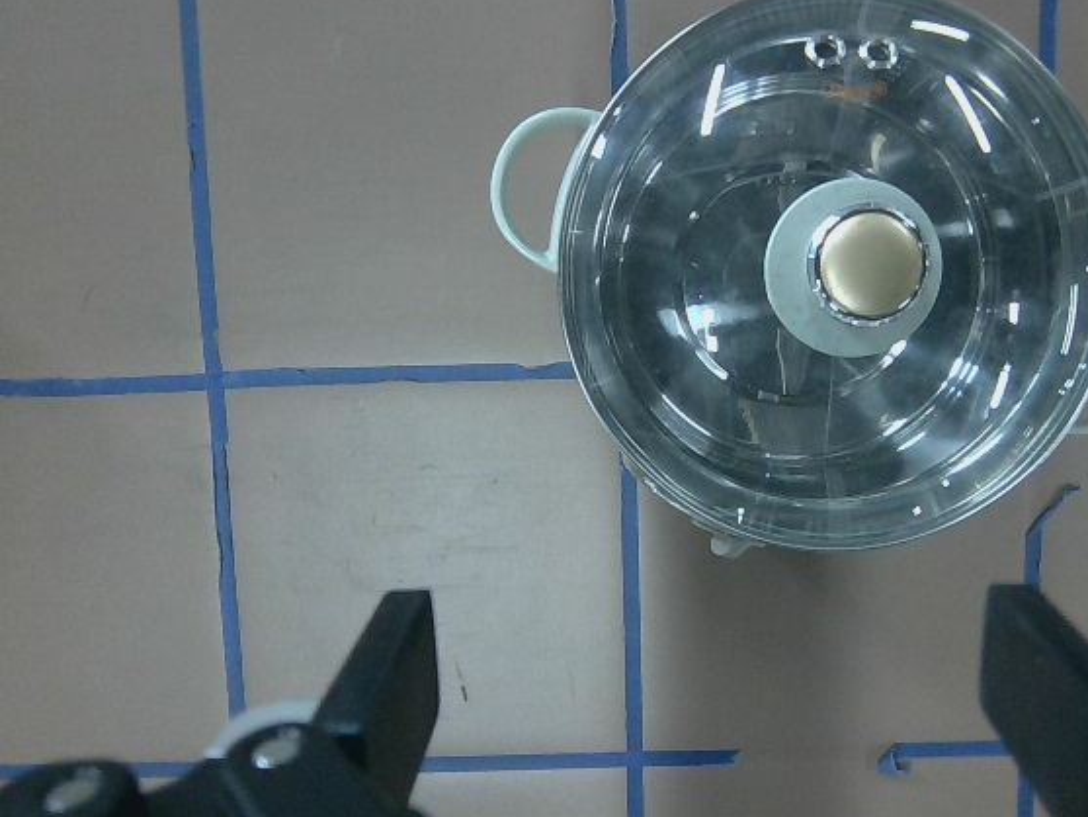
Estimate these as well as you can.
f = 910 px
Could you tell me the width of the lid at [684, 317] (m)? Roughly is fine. 0.24 m
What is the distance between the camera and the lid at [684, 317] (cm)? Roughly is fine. 46 cm
